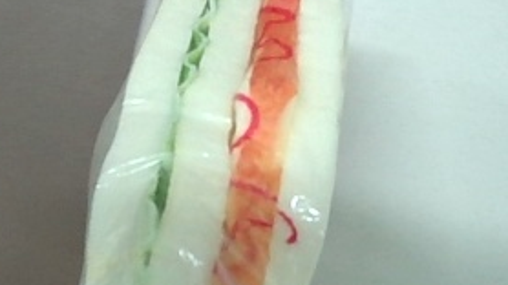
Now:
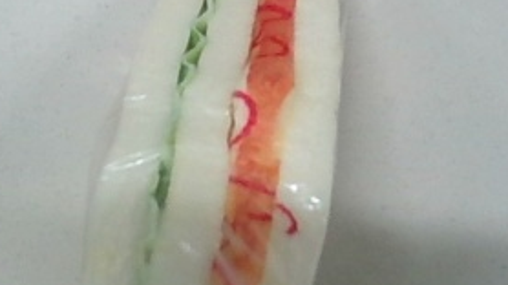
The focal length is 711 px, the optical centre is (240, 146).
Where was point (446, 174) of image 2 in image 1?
out of view
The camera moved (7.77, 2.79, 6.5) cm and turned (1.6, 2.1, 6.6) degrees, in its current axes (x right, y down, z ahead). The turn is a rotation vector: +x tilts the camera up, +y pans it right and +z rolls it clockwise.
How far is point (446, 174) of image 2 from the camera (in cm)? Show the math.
Match in image 1: out of view, so can't triangulate
Depth by eye ≈ 22.1 cm
